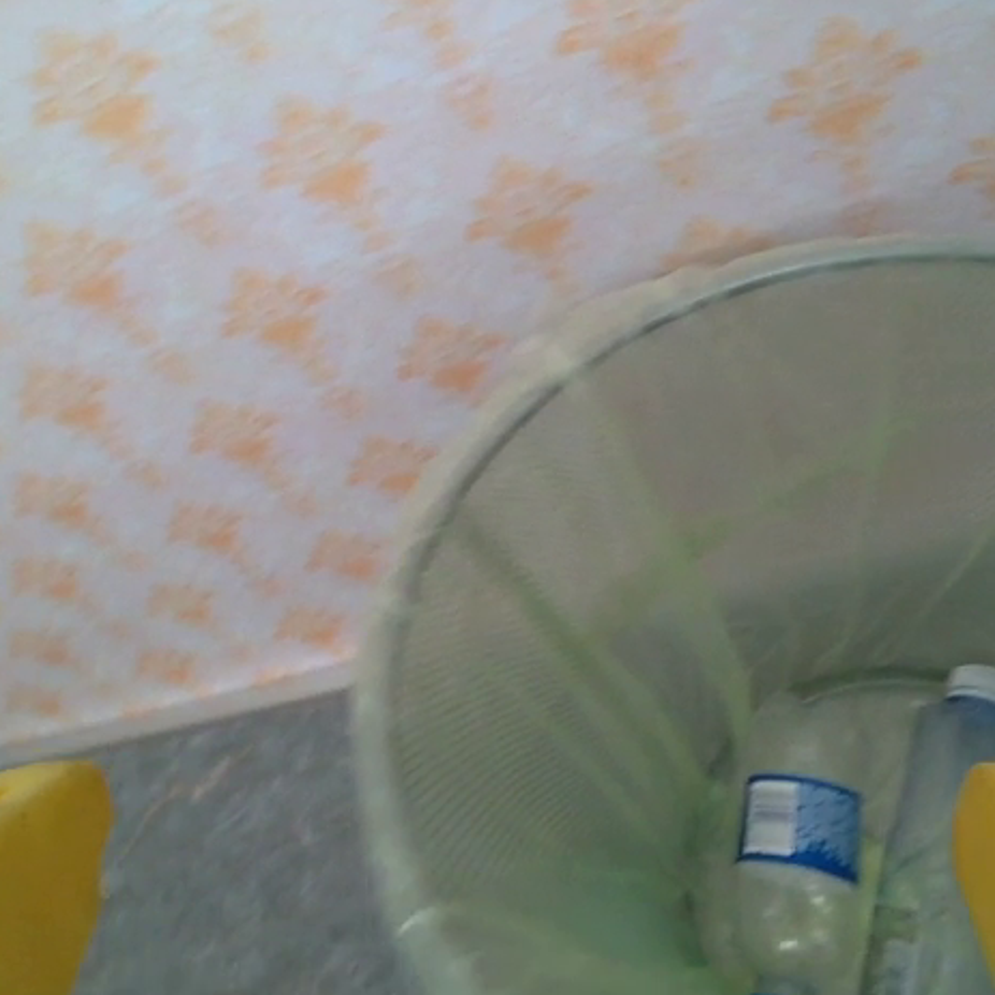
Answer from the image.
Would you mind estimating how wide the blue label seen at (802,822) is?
2.1 inches
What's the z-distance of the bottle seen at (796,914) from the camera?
14.7 inches
